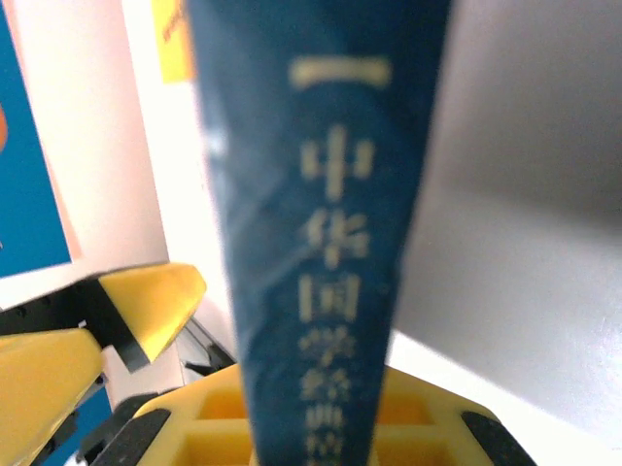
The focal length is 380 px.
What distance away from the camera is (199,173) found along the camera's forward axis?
1.265ft

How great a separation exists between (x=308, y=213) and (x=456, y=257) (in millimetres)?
128

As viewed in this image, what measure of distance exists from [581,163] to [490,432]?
0.310 ft

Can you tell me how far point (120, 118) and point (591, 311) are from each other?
1.968ft

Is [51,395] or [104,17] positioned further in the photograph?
[104,17]

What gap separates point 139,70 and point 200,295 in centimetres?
39.5

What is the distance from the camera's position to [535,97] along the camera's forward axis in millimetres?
121

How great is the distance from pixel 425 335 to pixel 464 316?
2.7 cm

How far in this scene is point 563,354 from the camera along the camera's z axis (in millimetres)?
131

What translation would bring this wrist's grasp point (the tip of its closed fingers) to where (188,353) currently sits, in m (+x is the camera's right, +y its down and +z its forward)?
(-0.181, 0.149, 0.474)

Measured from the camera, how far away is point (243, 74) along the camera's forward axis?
0.041 m

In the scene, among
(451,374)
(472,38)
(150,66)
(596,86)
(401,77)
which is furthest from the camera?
(150,66)

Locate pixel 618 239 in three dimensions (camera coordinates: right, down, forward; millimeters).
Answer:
(91, 2, 111)

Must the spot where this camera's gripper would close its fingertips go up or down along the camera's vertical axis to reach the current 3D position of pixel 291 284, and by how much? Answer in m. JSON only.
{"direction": "up", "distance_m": 0.027}

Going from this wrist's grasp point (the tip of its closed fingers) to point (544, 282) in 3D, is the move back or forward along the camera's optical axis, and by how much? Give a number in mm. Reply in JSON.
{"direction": "forward", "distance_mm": 37}

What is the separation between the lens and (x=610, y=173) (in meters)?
0.109

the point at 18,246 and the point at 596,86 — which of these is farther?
the point at 18,246

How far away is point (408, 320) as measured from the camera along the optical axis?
18.9cm

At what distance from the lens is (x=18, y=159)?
1.642ft

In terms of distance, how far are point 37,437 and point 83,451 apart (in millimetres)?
282

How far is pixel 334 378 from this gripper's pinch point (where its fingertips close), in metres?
0.039

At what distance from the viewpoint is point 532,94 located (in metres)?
0.122

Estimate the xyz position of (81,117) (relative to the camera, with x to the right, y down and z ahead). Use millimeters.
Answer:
(-318, -160, 530)

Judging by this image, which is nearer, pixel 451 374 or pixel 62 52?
pixel 451 374

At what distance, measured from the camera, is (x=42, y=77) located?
19.64 inches

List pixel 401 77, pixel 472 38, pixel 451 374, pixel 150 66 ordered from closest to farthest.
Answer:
pixel 401 77 → pixel 472 38 → pixel 451 374 → pixel 150 66

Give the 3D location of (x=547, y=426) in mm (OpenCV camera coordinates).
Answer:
(90, 73, 141)
